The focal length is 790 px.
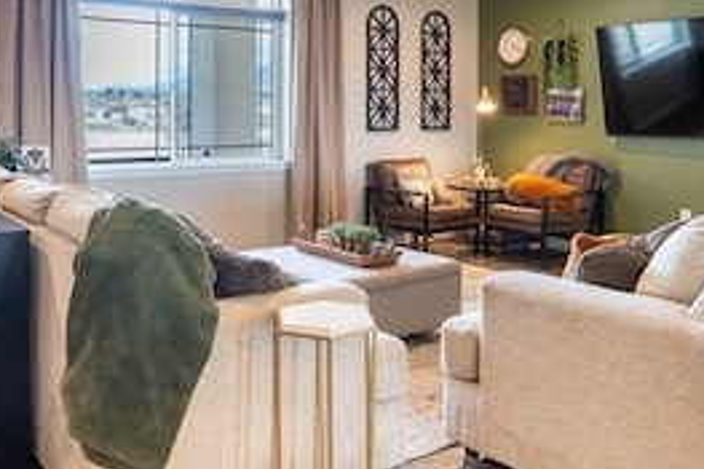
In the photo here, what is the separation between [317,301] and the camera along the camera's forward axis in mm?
2525

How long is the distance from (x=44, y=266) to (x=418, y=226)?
13.9ft

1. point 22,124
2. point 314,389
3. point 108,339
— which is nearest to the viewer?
point 108,339

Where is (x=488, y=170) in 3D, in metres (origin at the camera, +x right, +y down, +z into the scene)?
(1.31, -0.65, 7.67)

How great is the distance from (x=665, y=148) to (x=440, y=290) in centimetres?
313

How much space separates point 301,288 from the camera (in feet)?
8.57

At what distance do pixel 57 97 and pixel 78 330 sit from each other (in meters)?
3.34

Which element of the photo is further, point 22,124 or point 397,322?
point 22,124

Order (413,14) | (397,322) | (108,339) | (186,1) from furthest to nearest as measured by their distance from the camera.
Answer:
(413,14) > (186,1) > (397,322) > (108,339)

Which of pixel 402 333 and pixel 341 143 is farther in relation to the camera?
pixel 341 143

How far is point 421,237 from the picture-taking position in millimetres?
6645

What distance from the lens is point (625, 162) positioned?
6.69 m

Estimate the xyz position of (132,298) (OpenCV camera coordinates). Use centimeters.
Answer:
(-61, 17, 221)

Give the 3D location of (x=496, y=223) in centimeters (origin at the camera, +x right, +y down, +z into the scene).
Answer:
(118, -12, 663)

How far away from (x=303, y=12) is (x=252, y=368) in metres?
4.46

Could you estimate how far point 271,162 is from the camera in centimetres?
662

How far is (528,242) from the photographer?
7195 millimetres

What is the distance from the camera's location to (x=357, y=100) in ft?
22.7

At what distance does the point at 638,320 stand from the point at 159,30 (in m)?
4.62

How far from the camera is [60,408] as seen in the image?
2627mm

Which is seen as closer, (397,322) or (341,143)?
(397,322)

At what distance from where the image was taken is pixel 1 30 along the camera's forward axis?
16.1ft

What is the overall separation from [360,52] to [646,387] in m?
4.96
